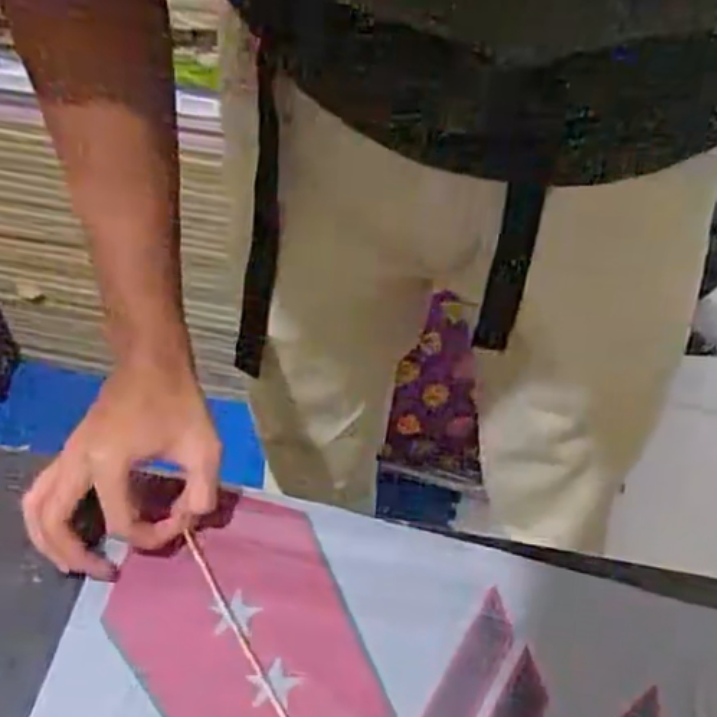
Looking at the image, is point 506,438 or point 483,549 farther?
point 506,438

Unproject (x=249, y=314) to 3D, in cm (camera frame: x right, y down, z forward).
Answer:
(-8.2, -2.9, 66.6)

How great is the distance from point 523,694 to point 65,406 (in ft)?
3.709

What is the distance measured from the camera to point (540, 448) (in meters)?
0.675

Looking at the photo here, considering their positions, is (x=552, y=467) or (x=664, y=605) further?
(x=552, y=467)

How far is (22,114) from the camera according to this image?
4.118 feet

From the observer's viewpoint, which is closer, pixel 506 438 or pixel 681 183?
pixel 681 183

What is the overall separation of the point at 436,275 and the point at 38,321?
3.252 ft

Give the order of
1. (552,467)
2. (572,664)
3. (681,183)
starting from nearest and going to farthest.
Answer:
(572,664) → (681,183) → (552,467)

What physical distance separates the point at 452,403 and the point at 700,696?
2.620ft

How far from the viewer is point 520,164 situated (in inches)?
19.60

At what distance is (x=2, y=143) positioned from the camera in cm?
136.9

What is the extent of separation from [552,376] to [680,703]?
0.825 ft

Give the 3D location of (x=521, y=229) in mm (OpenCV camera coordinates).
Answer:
(95, -71, 528)

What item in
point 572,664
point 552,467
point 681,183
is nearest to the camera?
point 572,664

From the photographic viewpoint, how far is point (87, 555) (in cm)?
51.1

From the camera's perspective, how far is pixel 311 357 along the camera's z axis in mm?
704

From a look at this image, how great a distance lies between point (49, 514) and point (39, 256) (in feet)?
3.301

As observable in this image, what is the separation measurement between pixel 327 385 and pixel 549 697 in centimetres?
33.7

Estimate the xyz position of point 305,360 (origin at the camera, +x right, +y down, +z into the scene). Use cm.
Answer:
(-4.3, 0.5, 70.7)

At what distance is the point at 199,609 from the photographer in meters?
0.520

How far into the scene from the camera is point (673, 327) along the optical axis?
60.9 centimetres

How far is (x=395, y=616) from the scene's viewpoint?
1.658 ft
